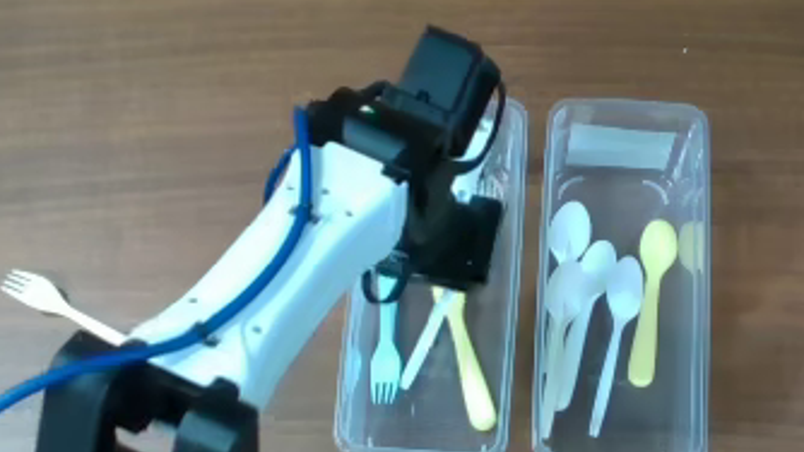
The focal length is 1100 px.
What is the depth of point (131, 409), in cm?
51.7
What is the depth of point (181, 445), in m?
0.467
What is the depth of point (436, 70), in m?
0.667
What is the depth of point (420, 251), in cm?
74.2
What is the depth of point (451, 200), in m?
0.734
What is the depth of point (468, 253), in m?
0.775
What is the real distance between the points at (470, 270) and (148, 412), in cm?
31.6
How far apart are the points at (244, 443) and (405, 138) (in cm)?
21.3
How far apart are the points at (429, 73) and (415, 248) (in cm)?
12.0
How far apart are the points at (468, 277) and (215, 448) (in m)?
0.343
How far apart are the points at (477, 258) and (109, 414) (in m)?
0.323
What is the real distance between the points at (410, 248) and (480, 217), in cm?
6.9
